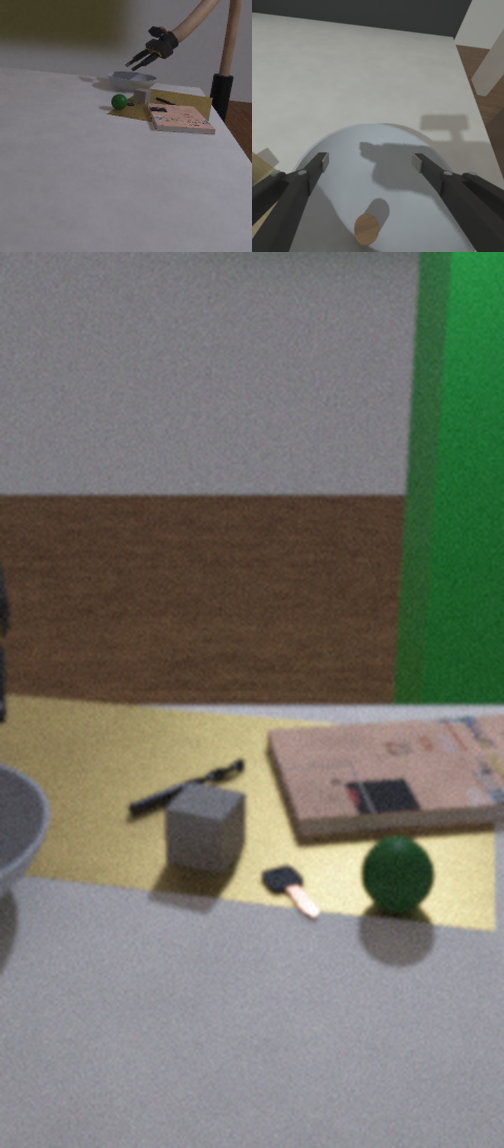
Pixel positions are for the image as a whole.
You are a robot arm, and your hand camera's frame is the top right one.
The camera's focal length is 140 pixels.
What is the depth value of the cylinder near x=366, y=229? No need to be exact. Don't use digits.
twelve centimetres

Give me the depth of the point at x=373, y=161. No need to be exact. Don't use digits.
nineteen centimetres

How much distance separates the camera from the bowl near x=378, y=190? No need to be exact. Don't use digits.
seventeen centimetres

